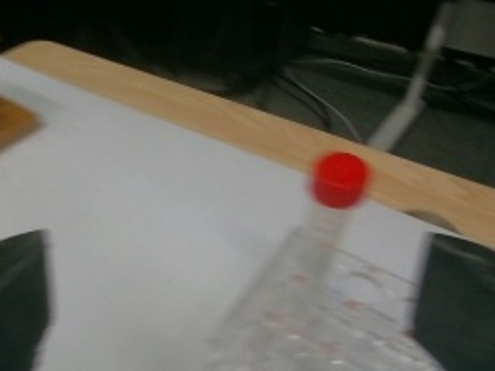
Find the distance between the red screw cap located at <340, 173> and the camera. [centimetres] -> Close to 15.2 cm.
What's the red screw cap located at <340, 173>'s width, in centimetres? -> Around 1.7 cm across.
